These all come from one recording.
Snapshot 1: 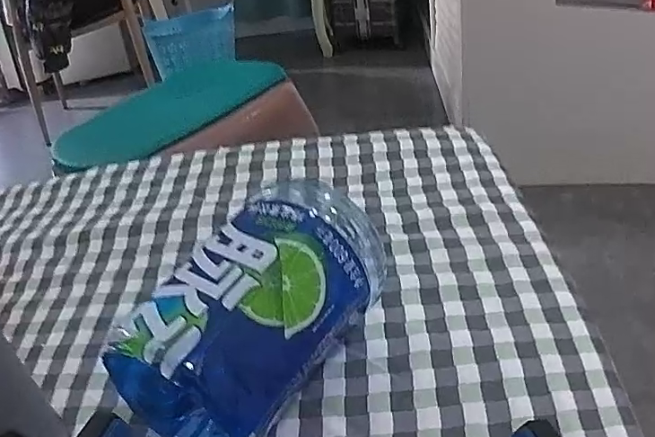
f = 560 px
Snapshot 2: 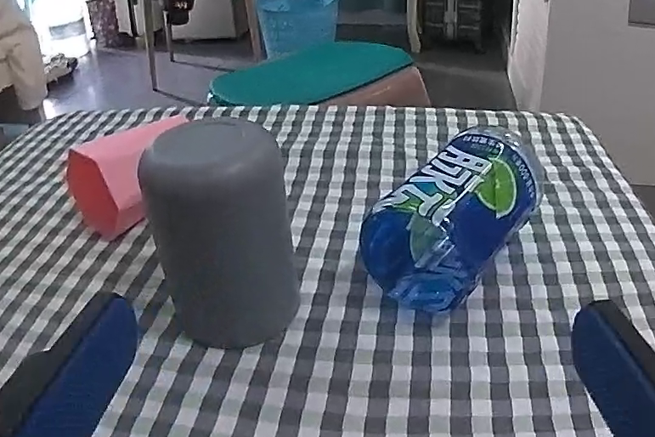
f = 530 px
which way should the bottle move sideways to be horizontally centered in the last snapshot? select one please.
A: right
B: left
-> B
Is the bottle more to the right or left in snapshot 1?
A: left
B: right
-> A
